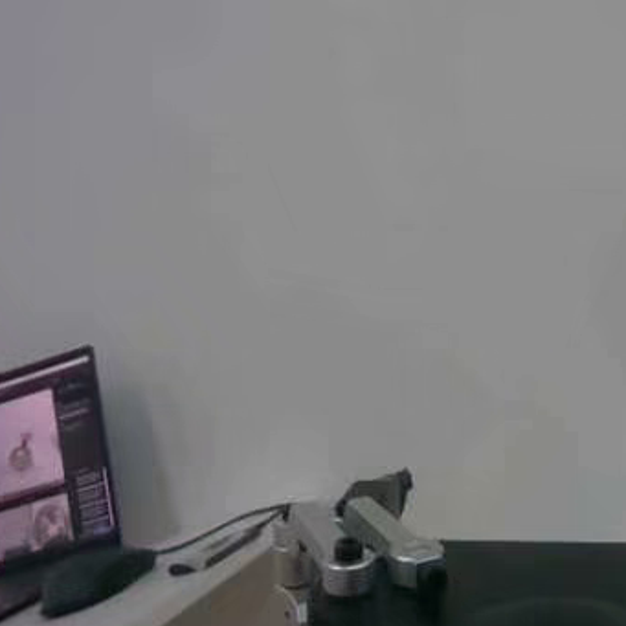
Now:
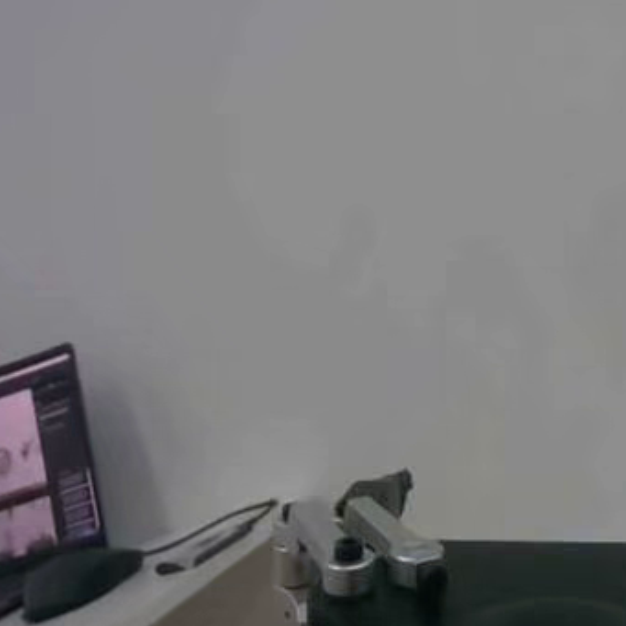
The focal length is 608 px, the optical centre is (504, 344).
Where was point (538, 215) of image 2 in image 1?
[548, 230]
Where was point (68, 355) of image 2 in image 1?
[88, 357]
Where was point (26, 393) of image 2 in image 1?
[47, 393]
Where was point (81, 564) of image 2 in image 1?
[95, 563]
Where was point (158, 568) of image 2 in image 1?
[171, 568]
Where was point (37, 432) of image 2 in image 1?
[57, 430]
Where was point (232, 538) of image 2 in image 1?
[243, 540]
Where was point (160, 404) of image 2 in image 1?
[175, 406]
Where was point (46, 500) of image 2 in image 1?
[64, 497]
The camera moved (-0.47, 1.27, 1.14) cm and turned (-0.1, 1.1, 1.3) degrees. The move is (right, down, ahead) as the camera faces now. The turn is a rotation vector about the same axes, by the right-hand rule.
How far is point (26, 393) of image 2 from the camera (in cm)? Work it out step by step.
Match in image 1: (47, 393)
Lens distortion: too large to triangulate
Estimated depth: about 72.9 cm
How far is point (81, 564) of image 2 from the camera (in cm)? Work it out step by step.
Match in image 1: (95, 563)
Lens distortion: small
With the camera's turn undone = (95, 563) rotated by (0.1, -1.1, -1.3) degrees = (83, 574)
Shift in y = 574 - 564 = 10 px
Pixels from centre = 574 - 344 = 230 px
Depth = (focal length * move down - pixels from centre * move ahead) / shift = (608 * 1.27 - 230 * 1.14) / 10 = (772.16 - 262.2) / 10 = 509.96 / 10 = 51.0 cm
